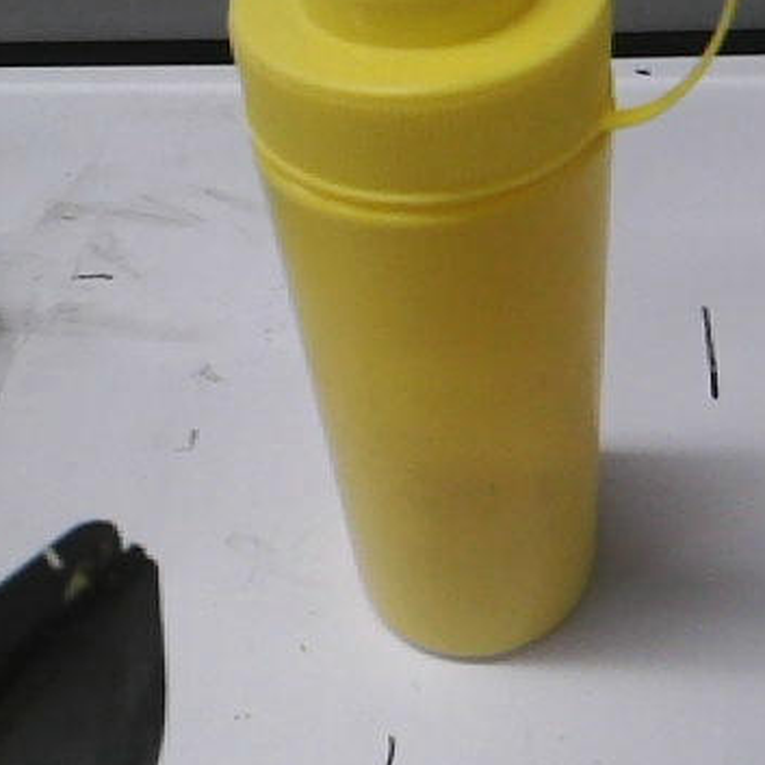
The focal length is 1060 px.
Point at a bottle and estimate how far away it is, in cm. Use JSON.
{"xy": [421, 35], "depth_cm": 15.2}
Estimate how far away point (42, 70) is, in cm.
46.0
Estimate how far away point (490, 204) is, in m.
0.161
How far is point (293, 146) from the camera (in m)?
0.160
